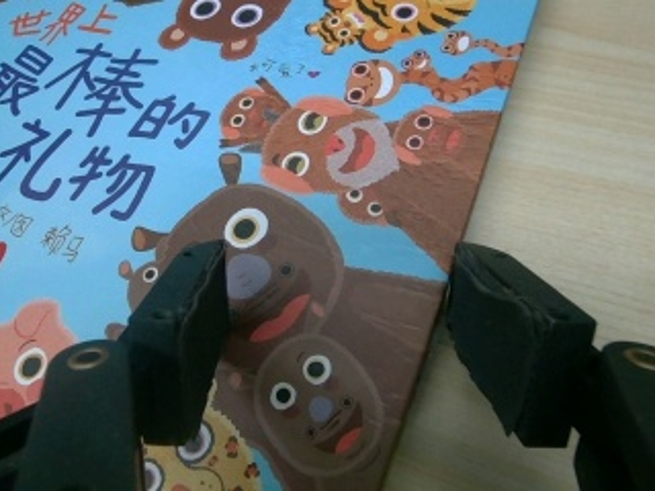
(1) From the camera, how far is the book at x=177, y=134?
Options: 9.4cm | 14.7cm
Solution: 14.7cm
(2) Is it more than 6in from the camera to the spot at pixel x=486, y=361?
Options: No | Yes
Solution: No
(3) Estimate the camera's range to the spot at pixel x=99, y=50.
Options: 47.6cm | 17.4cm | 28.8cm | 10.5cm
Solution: 17.4cm
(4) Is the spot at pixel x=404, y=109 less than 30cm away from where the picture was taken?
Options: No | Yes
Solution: Yes
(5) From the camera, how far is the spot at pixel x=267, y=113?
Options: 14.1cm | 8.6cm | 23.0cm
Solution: 14.1cm
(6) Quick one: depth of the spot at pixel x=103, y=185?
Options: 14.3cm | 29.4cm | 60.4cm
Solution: 14.3cm
